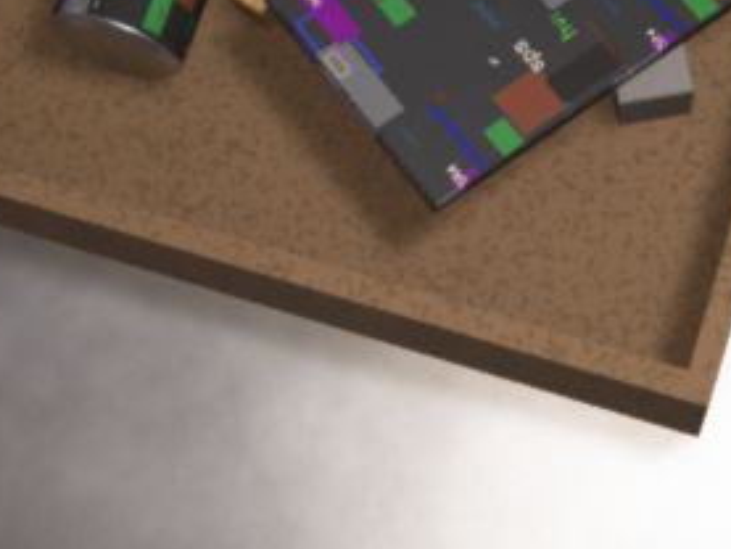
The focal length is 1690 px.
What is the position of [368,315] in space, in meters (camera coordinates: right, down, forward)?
(0.001, 0.017, 0.722)

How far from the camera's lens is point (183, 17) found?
775mm

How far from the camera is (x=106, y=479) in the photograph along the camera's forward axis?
0.77 meters

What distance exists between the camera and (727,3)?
2.458 feet

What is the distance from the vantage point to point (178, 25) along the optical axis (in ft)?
2.54

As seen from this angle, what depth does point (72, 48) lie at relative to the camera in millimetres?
802

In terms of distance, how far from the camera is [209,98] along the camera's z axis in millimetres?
811

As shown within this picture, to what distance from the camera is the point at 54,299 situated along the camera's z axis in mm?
799

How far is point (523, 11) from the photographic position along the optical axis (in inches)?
29.18

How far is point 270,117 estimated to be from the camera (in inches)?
31.68
